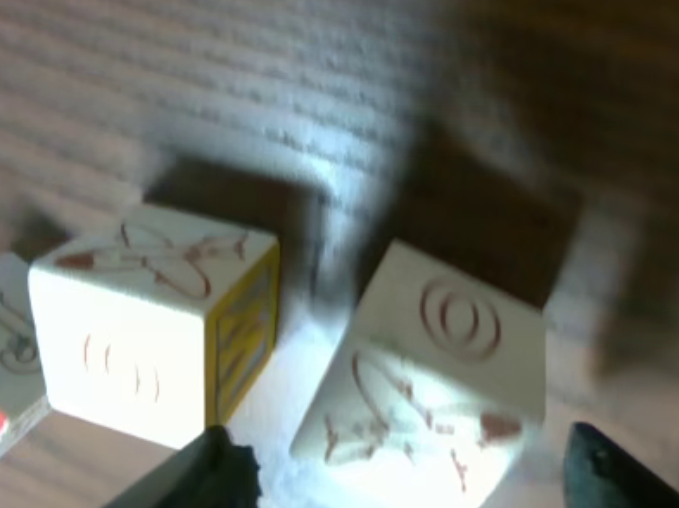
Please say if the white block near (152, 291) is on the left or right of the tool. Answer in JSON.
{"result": "left"}
